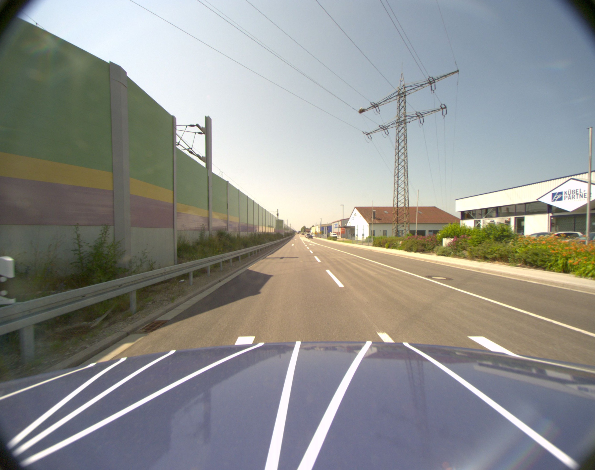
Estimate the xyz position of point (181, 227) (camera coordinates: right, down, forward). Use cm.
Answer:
(-660, -56, 1178)

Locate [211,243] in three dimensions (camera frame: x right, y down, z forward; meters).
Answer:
(-5.86, 0.38, 14.06)

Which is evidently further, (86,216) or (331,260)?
(331,260)

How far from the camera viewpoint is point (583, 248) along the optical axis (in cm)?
781

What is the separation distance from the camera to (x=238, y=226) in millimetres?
22205

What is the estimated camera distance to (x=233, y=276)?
8.89m

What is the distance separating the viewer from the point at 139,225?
266 inches

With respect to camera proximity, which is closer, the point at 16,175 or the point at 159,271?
the point at 16,175

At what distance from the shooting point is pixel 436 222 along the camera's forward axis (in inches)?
1763

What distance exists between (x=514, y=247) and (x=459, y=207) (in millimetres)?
30123

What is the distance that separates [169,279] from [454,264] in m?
13.3

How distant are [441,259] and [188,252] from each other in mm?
14839

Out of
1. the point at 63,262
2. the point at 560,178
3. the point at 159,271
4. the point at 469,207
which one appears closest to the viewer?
the point at 63,262

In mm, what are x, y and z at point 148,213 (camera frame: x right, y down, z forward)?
(-5138, -821, 7146)

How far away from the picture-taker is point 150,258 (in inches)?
283

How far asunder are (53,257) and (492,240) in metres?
18.3

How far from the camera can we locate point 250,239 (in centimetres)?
2399

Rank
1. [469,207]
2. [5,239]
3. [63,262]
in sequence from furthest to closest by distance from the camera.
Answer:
[469,207]
[63,262]
[5,239]

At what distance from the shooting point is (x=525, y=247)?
1068 cm

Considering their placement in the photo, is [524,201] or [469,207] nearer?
[524,201]

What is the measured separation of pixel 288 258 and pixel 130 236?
1008 cm

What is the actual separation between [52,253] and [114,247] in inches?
43.0

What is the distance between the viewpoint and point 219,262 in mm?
8917
